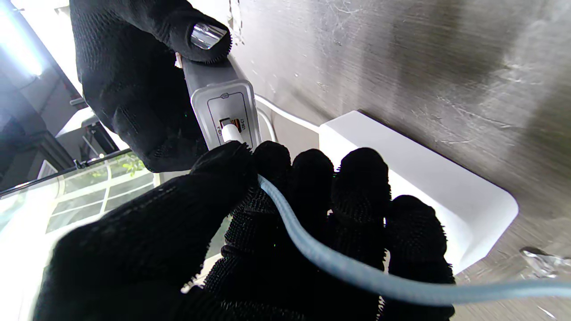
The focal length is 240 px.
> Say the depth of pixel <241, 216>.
0.095 meters.
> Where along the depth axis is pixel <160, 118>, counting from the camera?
0.168 meters.
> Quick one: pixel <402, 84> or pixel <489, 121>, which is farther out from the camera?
Pixel <402, 84>.
